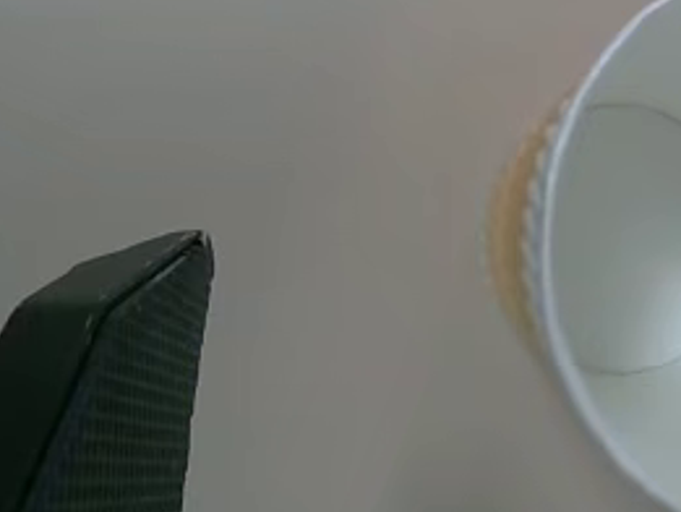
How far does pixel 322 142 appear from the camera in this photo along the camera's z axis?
197 mm

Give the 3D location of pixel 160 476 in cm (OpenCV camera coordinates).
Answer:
(-1.5, 1.8, 8.8)

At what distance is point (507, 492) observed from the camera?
20.0 centimetres

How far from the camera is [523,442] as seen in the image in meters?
0.20

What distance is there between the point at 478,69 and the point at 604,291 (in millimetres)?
50

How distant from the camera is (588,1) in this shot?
0.20 m

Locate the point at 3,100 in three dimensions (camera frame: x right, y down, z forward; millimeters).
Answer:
(-62, -29, 194)

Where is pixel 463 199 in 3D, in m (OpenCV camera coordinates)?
(0.024, -0.011, 0.199)

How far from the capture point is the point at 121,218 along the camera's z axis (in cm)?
19.6

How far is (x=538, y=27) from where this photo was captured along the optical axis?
0.20 metres

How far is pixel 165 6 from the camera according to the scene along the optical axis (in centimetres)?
19.5

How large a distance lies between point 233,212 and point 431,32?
0.05m

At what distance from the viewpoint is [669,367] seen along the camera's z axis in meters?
0.20

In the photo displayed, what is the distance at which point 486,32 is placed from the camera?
0.20m
